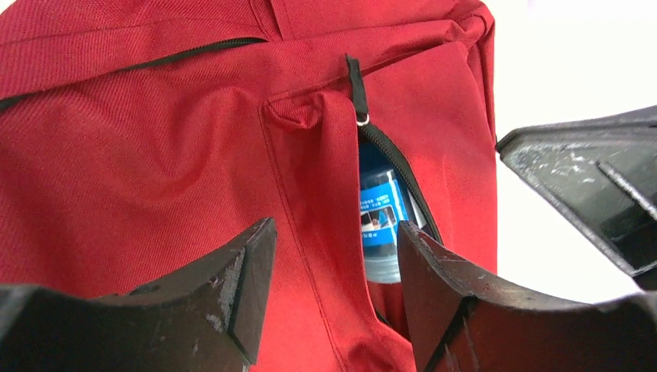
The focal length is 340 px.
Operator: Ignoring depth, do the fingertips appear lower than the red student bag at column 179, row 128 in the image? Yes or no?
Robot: Yes.
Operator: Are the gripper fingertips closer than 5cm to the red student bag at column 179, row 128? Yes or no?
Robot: No.
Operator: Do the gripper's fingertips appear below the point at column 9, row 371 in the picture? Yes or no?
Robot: No.
